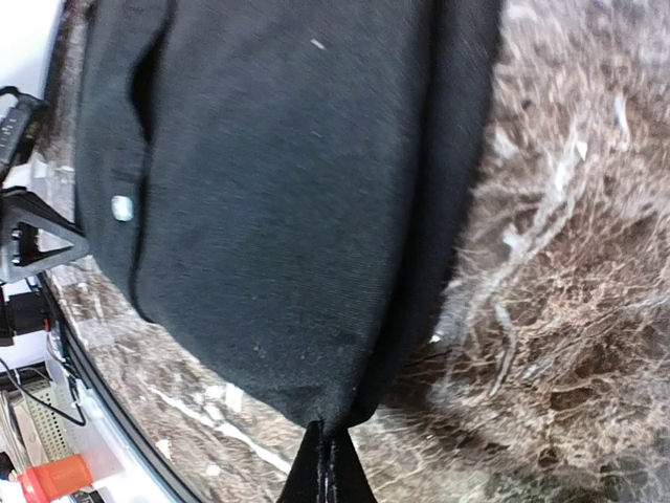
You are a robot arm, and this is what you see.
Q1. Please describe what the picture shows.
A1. The picture shows a dark piece of fabric with its lower end at the tips of a black gripper, above a brown marbled surface with white veins, with assorted equipment along the left edge.

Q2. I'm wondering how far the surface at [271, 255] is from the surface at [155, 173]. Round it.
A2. Taking depth into account, the surface at [155, 173] and the surface at [271, 255] are 7 cm apart.

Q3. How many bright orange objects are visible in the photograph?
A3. There is one bright orange object, located near the lower left corner.

